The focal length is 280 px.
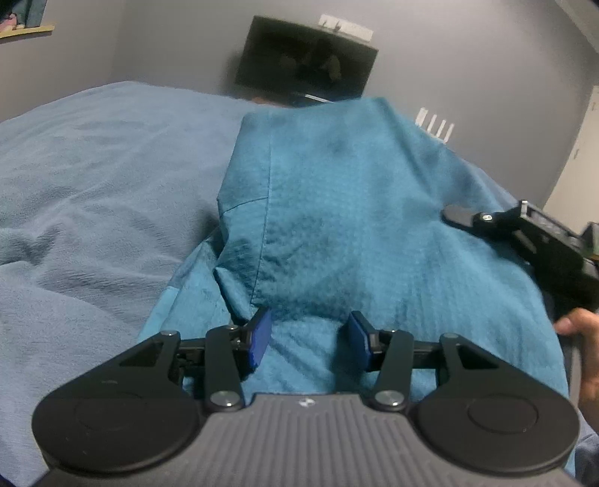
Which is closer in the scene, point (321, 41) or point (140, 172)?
point (140, 172)

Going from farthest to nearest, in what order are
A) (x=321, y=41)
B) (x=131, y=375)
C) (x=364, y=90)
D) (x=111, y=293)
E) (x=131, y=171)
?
(x=364, y=90), (x=321, y=41), (x=131, y=171), (x=111, y=293), (x=131, y=375)

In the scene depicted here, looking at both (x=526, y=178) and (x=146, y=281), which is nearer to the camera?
(x=146, y=281)

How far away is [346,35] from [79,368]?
1.969 meters

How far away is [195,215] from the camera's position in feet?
0.922

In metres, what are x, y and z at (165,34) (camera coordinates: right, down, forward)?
(-0.930, -1.462, 1.284)

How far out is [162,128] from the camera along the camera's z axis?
1.498ft

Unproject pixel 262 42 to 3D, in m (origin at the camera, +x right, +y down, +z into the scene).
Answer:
(-0.234, -1.209, 1.276)

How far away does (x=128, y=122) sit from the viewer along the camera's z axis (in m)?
0.436

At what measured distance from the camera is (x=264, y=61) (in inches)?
53.25

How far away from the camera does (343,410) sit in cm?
5.9

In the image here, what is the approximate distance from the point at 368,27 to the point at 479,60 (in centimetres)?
85.6

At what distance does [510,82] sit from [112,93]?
2465mm

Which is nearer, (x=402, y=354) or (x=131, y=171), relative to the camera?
(x=402, y=354)

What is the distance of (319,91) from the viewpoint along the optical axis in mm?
1479

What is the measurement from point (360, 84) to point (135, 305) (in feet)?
5.621

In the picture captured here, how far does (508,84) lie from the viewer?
140.5 cm

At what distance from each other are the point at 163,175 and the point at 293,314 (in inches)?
11.25

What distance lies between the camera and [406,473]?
37mm

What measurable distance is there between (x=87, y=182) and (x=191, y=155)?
0.596 feet

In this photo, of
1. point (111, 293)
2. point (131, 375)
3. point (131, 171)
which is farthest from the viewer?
point (131, 171)

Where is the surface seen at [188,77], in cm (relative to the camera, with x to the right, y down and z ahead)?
(-76.6, -115.6, 148.8)

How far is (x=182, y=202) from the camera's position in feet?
0.966
